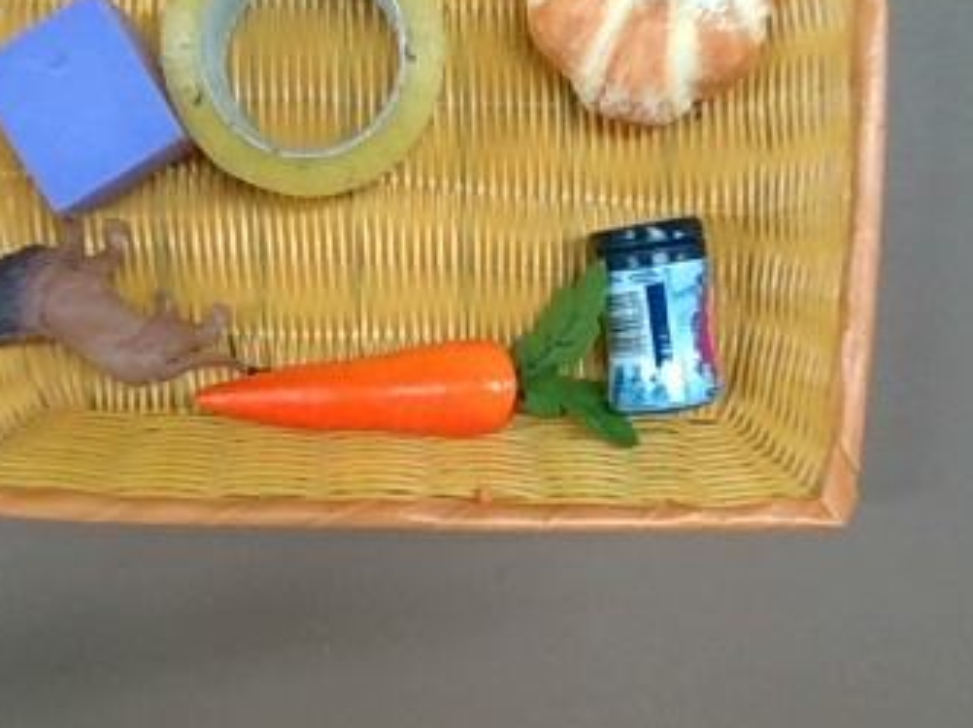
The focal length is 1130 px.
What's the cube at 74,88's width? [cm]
6.4 centimeters
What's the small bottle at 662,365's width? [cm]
4.1 centimeters
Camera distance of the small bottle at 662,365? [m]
0.469 meters
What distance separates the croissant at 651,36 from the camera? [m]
0.440 meters
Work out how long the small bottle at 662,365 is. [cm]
7.8 centimeters
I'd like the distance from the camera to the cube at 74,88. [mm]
429 millimeters
